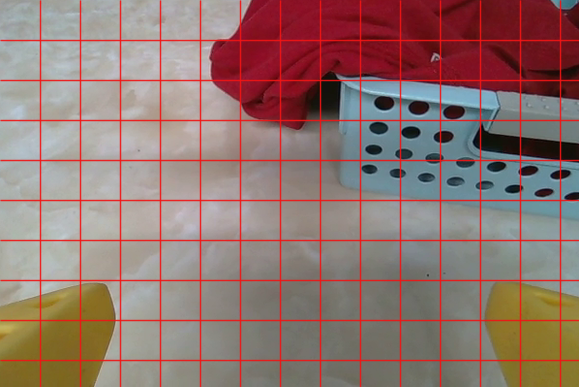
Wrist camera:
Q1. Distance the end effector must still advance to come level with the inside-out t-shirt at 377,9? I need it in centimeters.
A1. Counting only the direction the gripper points, the inside-out t-shirt at 377,9 is ahead of the jaw tips by 11 cm.

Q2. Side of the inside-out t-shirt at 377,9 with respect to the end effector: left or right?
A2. To line up with the inside-out t-shirt at 377,9, the gripper must shift right.

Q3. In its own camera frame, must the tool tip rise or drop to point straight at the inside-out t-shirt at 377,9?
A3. To point straight at the inside-out t-shirt at 377,9, the robot's hand shifts in its camera picture up.

